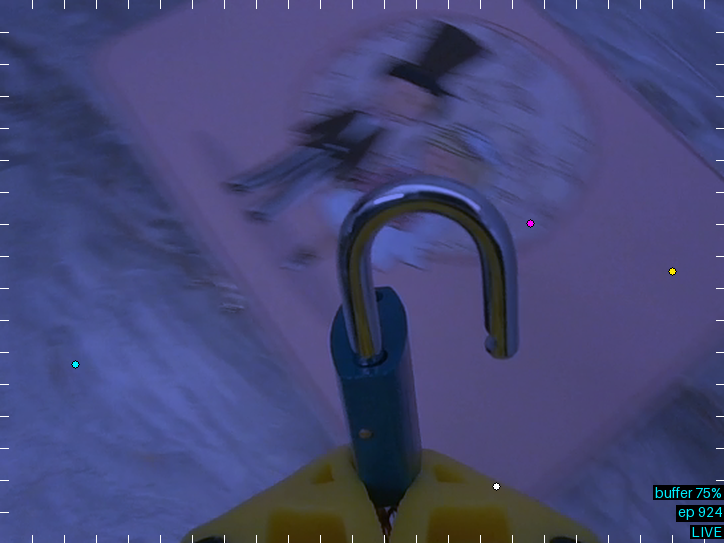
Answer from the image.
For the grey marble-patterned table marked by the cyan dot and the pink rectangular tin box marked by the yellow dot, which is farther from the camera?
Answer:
The grey marble-patterned table
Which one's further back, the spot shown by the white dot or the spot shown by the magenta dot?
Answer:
The spot shown by the magenta dot
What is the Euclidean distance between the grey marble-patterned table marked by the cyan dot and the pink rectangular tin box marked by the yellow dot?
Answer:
Approx. 0.267 metres
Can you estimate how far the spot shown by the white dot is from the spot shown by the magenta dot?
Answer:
Approx. 0.130 metres
